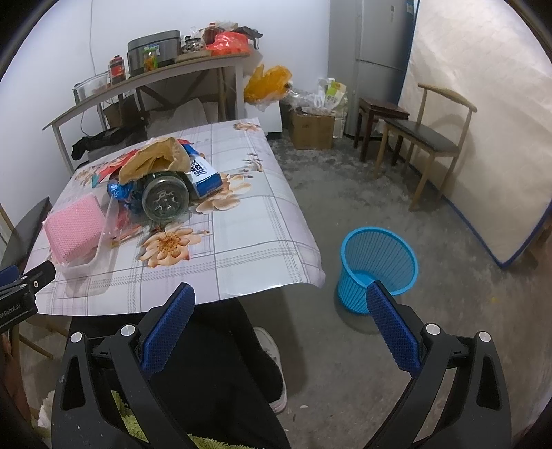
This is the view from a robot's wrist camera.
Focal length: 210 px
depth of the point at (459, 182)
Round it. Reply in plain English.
As far as I can tell, the point at (459, 182) is 40 inches from the camera.
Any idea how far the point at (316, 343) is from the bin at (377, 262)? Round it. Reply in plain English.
From the point at (316, 343) to the bin at (377, 262) it is 14 inches.
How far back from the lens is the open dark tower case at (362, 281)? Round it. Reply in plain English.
This photo doesn't show any open dark tower case.
